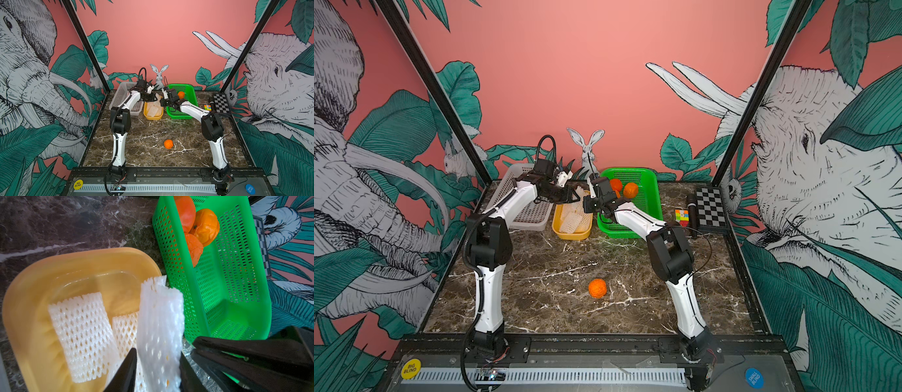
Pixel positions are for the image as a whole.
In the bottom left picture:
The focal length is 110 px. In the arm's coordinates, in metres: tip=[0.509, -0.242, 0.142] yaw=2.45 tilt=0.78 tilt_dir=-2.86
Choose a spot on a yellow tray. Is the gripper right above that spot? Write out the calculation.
Yellow tray: pixel (25, 297)
Where the gripper would land: (154, 353)
Offset right in the image: about -0.105 m
Offset up in the image: about 0.045 m
Image right, in the arm's axes = (cos(yaw), sin(yaw)) = (cos(2.45), sin(2.45)) = (-0.770, 0.638)
Image up, in the arm's axes = (-sin(yaw), cos(yaw)) = (-0.638, -0.770)
Move = offset right * image right + offset up * image up = -0.105 * (-0.770, 0.638) + 0.045 * (-0.638, -0.770) = (0.052, -0.102) m
Goal = tip + move = (0.509, -0.242) + (0.052, -0.102) = (0.561, -0.344) m
Length of the move = sqrt(0.052^2 + (-0.102)^2) = 0.114 m
Lined up (within 0.02 m)? 0.114 >= 0.02, so no
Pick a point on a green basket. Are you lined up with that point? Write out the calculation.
Green basket: pixel (212, 297)
Where the gripper would land: (154, 353)
Offset right in the image: about 0.254 m
Offset up in the image: about 0.066 m
Image right, in the arm's axes = (cos(yaw), sin(yaw)) = (cos(2.45), sin(2.45)) = (-0.770, 0.638)
Image up, in the arm's axes = (-sin(yaw), cos(yaw)) = (-0.638, -0.770)
Move = offset right * image right + offset up * image up = 0.254 * (-0.770, 0.638) + 0.066 * (-0.638, -0.770) = (-0.238, 0.111) m
Goal = tip + move = (0.509, -0.242) + (-0.238, 0.111) = (0.271, -0.131) m
Length of the move = sqrt((-0.238)^2 + 0.111^2) = 0.263 m
Lined up (within 0.02 m)? 0.263 >= 0.02, so no
